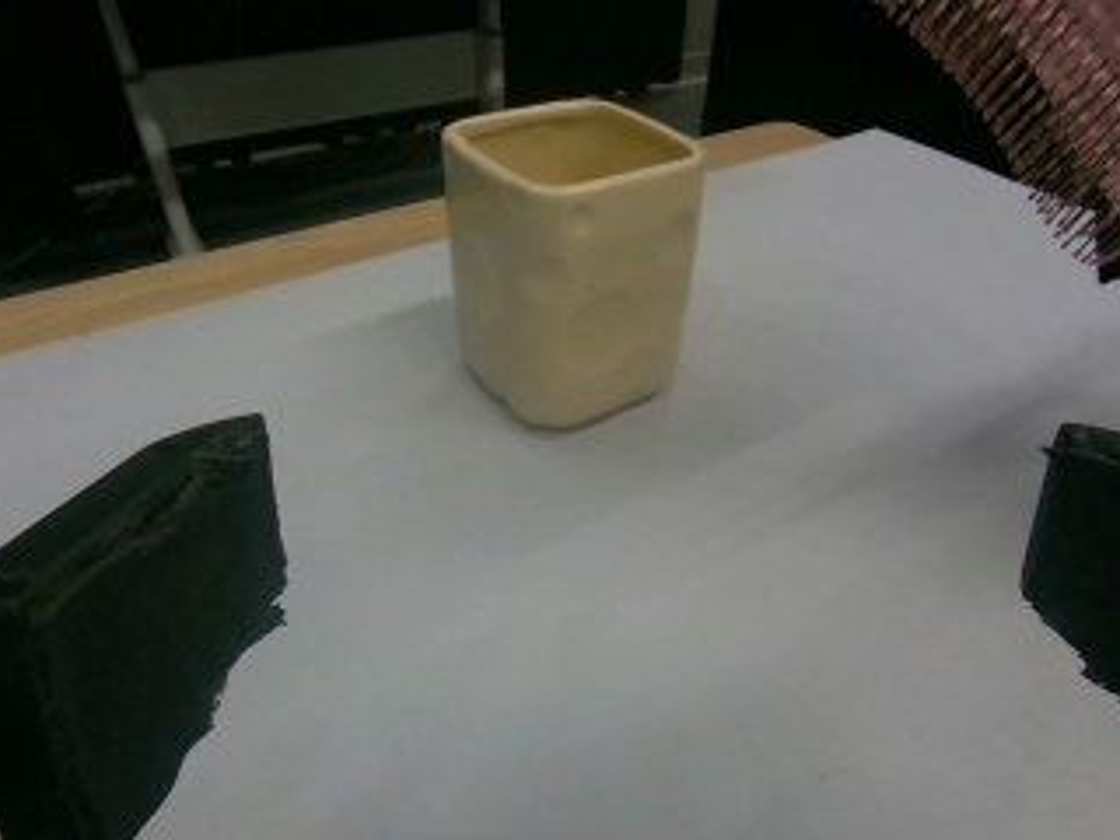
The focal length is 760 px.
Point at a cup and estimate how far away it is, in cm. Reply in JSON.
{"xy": [575, 264], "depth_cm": 27.0}
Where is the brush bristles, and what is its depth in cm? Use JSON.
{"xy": [1083, 120], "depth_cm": 18.7}
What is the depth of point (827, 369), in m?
0.372
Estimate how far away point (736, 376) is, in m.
0.364
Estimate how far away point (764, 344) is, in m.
0.386
